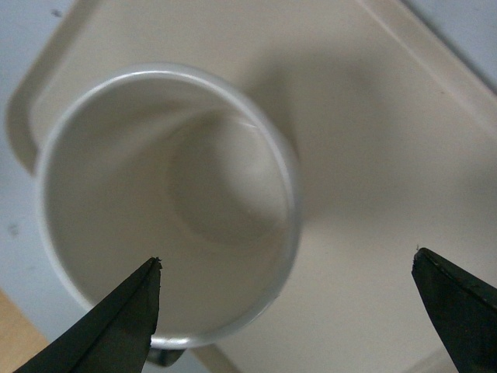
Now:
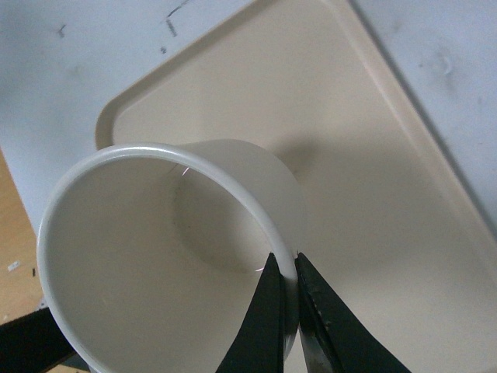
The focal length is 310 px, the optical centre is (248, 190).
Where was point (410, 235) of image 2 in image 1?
[415, 150]
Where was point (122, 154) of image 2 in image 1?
moved
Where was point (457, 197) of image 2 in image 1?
[462, 87]
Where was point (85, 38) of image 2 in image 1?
out of view
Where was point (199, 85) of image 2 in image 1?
[112, 44]
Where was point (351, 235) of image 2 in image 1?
[345, 172]
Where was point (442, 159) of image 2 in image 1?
[432, 44]
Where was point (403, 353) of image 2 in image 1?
hidden
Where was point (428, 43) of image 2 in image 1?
out of view
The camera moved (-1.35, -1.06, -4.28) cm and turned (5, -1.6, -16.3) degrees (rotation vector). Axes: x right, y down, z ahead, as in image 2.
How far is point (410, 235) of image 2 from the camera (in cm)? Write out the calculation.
Same point in image 1: (415, 150)
Lens distortion: small
With the camera's turn undone = (415, 150) rotated by (-5, 1.6, 16.3) degrees = (427, 227)
Shift in x = 427 - 410 = 17 px
Pixels from centre = 427 - 248 = 179 px
Depth = (focal length * move right - pixels from centre * move ahead) / shift = (310 * (-1.35) - 179 * (-4.28)) / 17 = (-418.5 - (-766.12)) / 17 = 347.62 / 17 = 20.4 cm
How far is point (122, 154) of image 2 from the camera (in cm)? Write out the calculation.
Same point in image 1: it moved, so can't triangulate
Depth: about 8.9 cm
